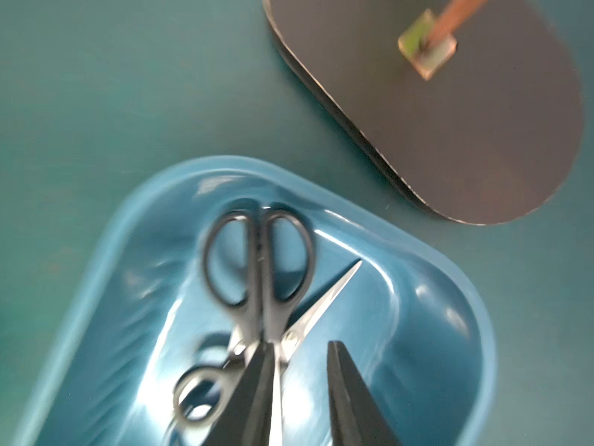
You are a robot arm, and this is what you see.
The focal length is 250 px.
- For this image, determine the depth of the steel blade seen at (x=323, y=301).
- 16.0 cm
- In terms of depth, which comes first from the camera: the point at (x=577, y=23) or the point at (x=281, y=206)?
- the point at (x=281, y=206)
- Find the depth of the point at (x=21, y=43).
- 15.7 cm
